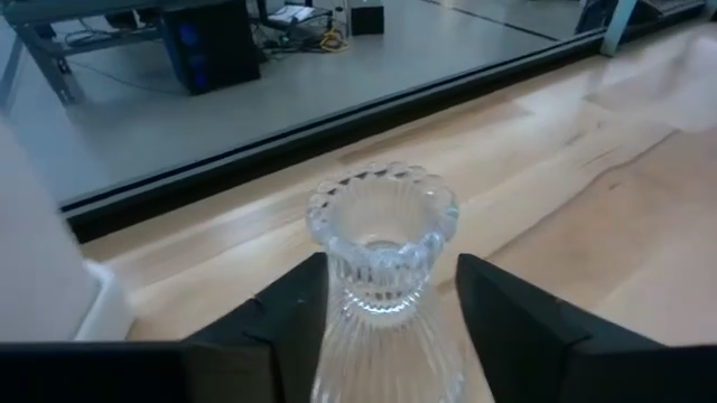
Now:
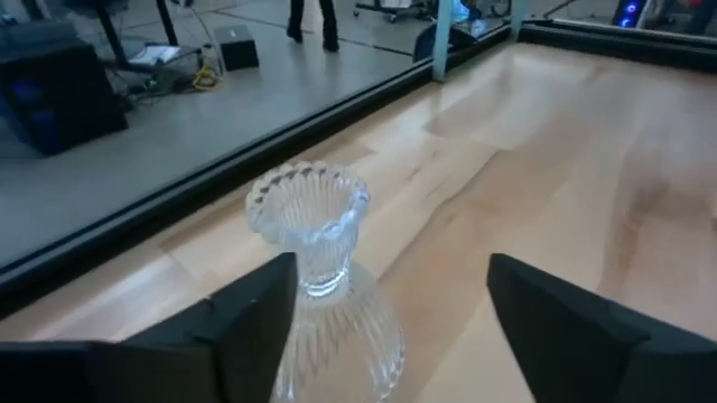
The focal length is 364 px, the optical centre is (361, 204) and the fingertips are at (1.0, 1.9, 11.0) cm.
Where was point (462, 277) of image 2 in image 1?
[616, 246]
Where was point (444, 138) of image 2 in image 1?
[609, 111]
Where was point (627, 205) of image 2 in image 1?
out of view
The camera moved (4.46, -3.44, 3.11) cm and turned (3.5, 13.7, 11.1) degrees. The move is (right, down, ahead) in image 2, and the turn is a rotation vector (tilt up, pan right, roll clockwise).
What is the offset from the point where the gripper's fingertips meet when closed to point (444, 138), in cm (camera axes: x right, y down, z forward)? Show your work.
In image 1: (609, 111)
Lens distortion: small
With the camera's turn undone = (609, 111) rotated by (-3.5, -13.7, -11.1) degrees = (479, 111)
Shift in x = 479 − 444 = 35 px
Pixels from centre = 479 − 361 = 118 px
Depth = (focal length × move right − pixels from centre × move ahead) ÷ shift = (364 × 4.46 − 118 × 3.11) ÷ 35 = (1623.44 − 366.98) ÷ 35 = 1256.46 ÷ 35 = 35.9 cm
Right of the camera = (x − centre x) × depth ÷ focal length = (444 − 361) × 35.9 ÷ 364 = 8.2 cm
Down from the camera = (y − centre y) × depth ÷ focal length = (138 − 204) × 35.9 ÷ 364 = -6.5 cm
Offset = (right, down, depth) − fingertips = (8.2, -6.5, 35.9) − (1.0, 1.9, 11.0) = (7.2, -8.4, 24.9) cm
Is that point where the fingertips would close? no
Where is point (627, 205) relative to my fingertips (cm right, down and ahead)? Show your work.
In image 1: out of view, so can't triangulate
Estimated depth ≈ 27.2 cm
Right of the camera ≈ 20.2 cm
Down from the camera ≈ 0.0 cm
Offset = (right, down, depth) − fingertips = (20.2, 0.0, 27.2) − (1.0, 1.9, 11.0) = (19.2, -1.9, 16.2) cm
Is that point where the fingertips would close? no
